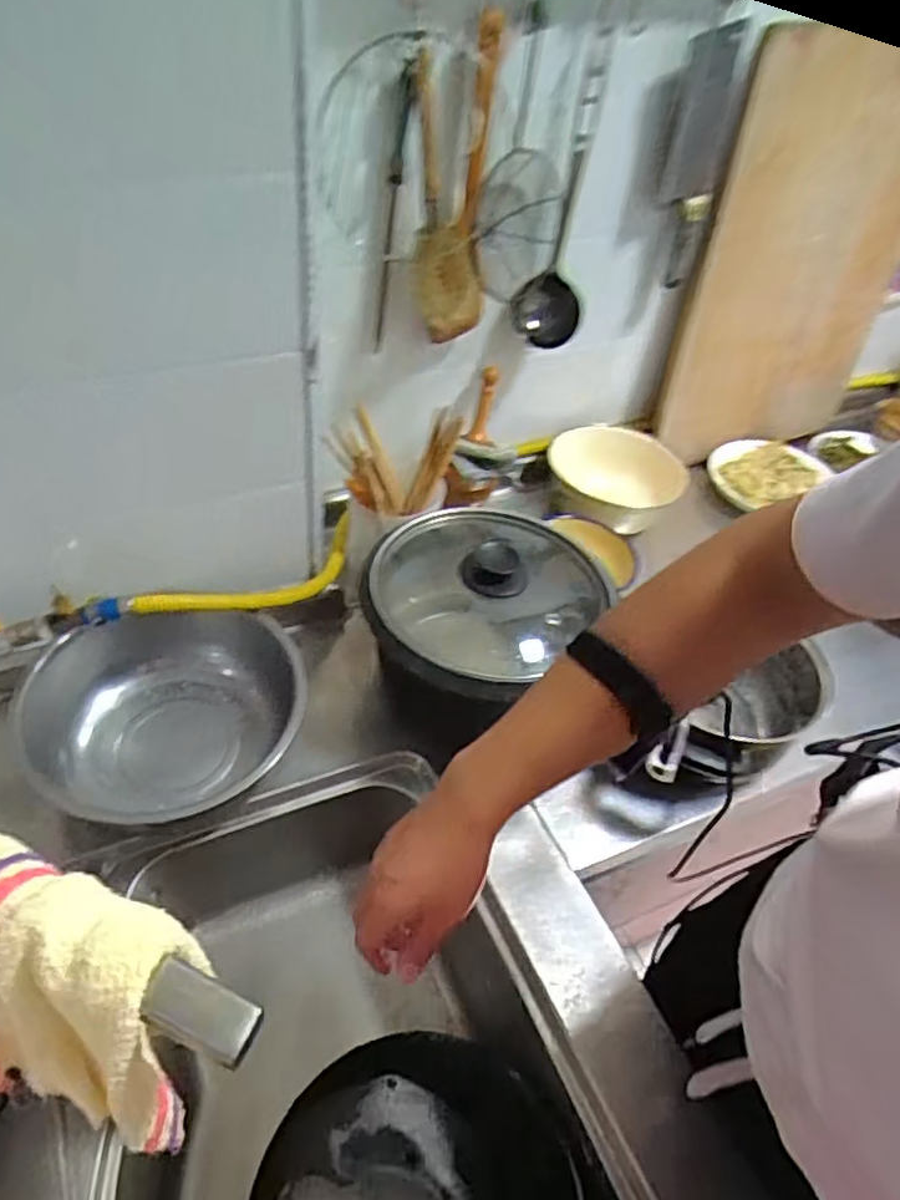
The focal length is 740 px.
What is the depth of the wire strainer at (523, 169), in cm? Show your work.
Opposite edges: (541, 0), (488, 297)
Real size: about 32.5 cm
Apparent size = sqrt((541 - 488)^2 + (297 - 0)^2) = 302 px
Depth = focal length * real size / apparent size = 740 * 32.5 / 302 = 79.6 cm
